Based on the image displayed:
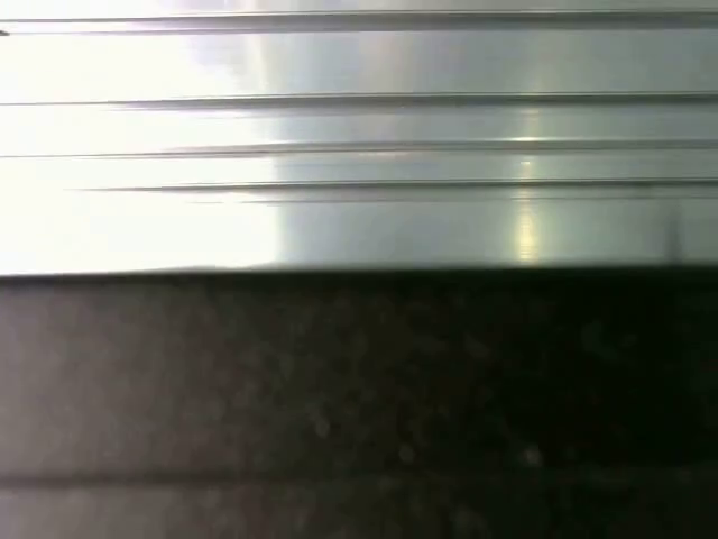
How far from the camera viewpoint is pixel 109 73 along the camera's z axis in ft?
0.66

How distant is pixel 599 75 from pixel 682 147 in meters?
0.05

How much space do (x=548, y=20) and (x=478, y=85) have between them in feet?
0.15

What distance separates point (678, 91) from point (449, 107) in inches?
4.05

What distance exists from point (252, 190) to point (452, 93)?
0.10 m

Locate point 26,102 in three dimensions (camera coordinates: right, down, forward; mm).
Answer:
(-151, -79, 201)

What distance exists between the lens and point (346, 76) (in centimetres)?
19.9

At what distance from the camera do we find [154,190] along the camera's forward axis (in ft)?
0.65

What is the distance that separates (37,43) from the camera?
202mm

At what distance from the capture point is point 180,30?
7.92 inches

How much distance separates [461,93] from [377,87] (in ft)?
0.12

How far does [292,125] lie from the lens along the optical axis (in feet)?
0.65

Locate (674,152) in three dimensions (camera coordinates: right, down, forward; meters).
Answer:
(0.141, -0.055, 0.195)

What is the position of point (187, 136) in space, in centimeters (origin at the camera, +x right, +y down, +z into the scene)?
(-7.6, -6.3, 19.8)

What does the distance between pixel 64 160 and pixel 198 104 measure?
2.59 inches

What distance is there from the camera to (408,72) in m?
0.20

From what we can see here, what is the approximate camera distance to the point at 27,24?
0.664 feet

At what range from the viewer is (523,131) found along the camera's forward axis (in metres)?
0.20
